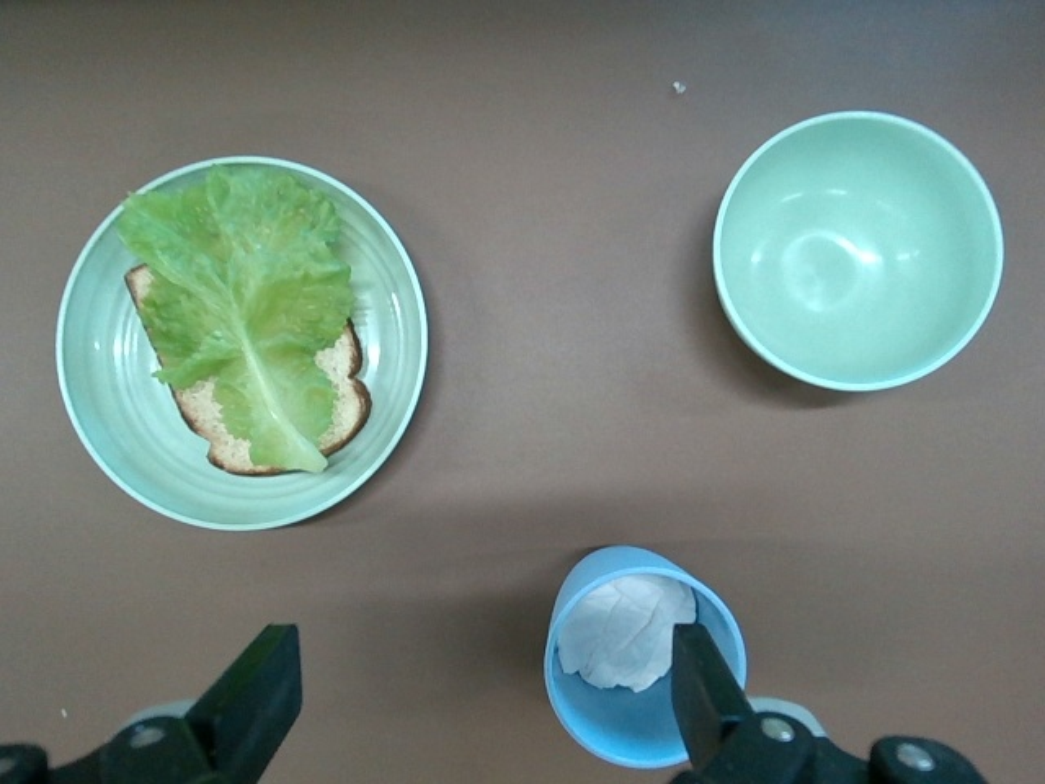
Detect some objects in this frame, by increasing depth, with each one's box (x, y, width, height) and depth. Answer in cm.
- white paper towel: [558, 575, 138, 118]; 30.3 cm
- green lettuce leaf: [118, 165, 235, 307]; 32.4 cm
- bread slice: [124, 265, 247, 210]; 33.9 cm
- light green bowl: [714, 111, 290, 279]; 34.2 cm
- light green plate: [56, 157, 372, 374]; 34.6 cm

